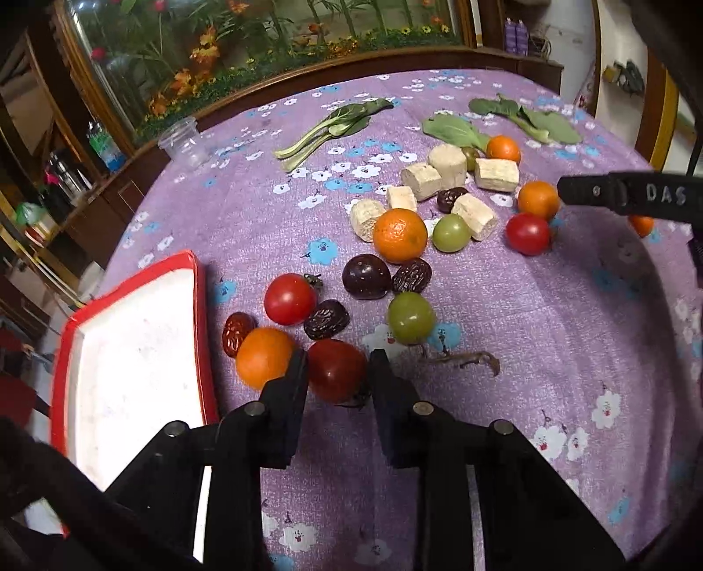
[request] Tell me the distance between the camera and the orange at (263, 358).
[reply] 132 mm
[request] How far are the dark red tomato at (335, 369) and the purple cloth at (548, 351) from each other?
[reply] 123 mm
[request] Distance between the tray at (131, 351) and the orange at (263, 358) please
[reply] 152 mm
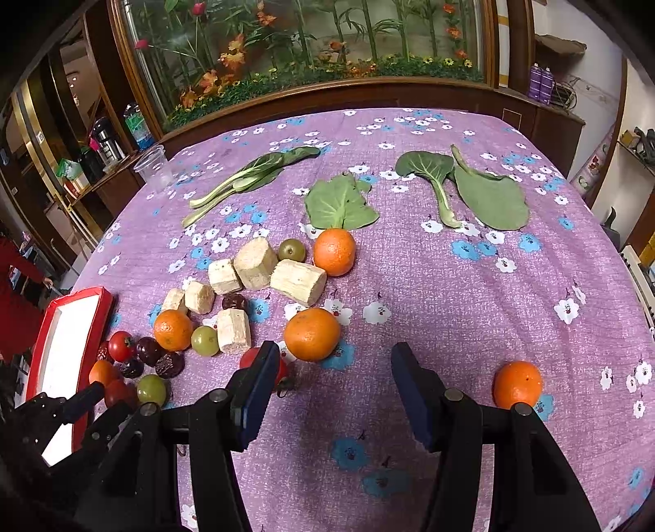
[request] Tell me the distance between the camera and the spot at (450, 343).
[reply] 156 mm
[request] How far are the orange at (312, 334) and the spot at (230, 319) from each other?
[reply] 64 mm
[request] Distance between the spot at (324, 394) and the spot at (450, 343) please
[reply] 91 mm
